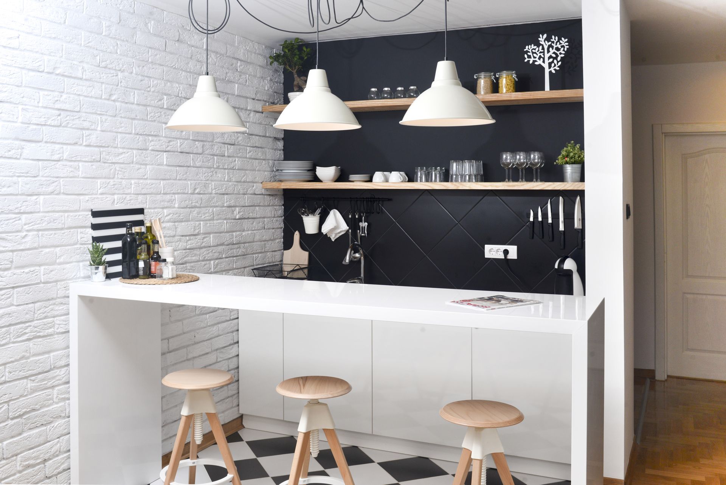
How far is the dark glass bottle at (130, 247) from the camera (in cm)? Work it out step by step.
Edge pixels: (129, 223), (129, 278)
Physical size: about 25.7 cm
Apparent size = 278 - 223 = 55 px
Focal length: about 620 px
Distance from the camera = focal length * physical size / apparent size = 620 * 25.7 / 55 = 289.7 cm
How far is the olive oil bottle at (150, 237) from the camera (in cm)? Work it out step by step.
Edge pixels: (148, 221), (151, 258)
Physical size: about 18.2 cm
Apparent size = sqrt((151 - 148)^2 + (258 - 221)^2) = 37 px
Distance from the camera = focal length * physical size / apparent size = 620 * 18.2 / 37 = 305.0 cm
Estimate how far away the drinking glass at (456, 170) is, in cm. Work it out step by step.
Edge pixels: (456, 160), (455, 182)
Physical size: about 13.4 cm
Apparent size = sqrt((456 - 455)^2 + (182 - 160)^2) = 22 px
Distance from the camera = focal length * physical size / apparent size = 620 * 13.4 / 22 = 377.6 cm
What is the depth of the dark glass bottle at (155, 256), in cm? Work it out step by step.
Edge pixels: (155, 239), (154, 278)
Physical size: about 18.7 cm
Apparent size = sqrt((155 - 154)^2 + (278 - 239)^2) = 39 px
Distance from the camera = focal length * physical size / apparent size = 620 * 18.7 / 39 = 297.3 cm
